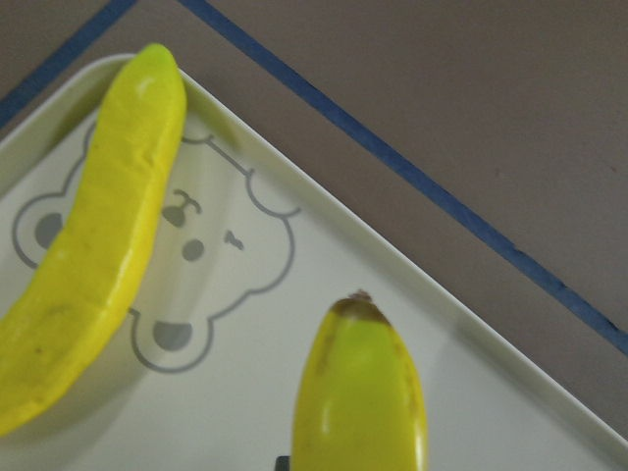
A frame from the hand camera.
What's the z-distance of the point at <509, 349> from the camera in millimeters?
226 millimetres.
Range to the point at <524, 285> in millimeters?
243 millimetres.
depth of the point at <251, 304>
[millimeters]
215 millimetres.
The point at <557, 77> is how far from the camera in millimeters?
272 millimetres.
I'd like the distance from the camera to the point at <511, 299>. [millimeters]
240 millimetres.
Can you estimate how far the point at <239, 54> is from the point at <480, 447> in millimeters?
232 millimetres.
I need to know: is the point at <480, 447> over 500 millimetres from the camera? Answer yes or no.
No.
